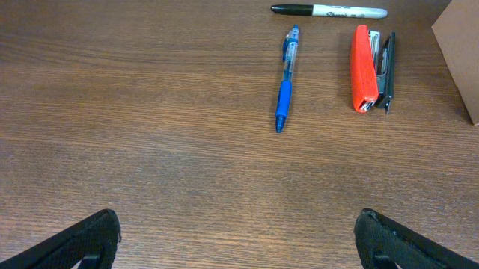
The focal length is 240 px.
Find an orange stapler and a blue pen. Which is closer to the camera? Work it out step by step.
Orange stapler: pixel (371, 78), depth ≈ 22.4 cm
Blue pen: pixel (290, 45), depth ≈ 26.7 cm
Comparison: 22.4 < 26.7
Closer: orange stapler
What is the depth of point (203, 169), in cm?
21.6
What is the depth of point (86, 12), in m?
0.329
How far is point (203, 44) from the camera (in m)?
0.287
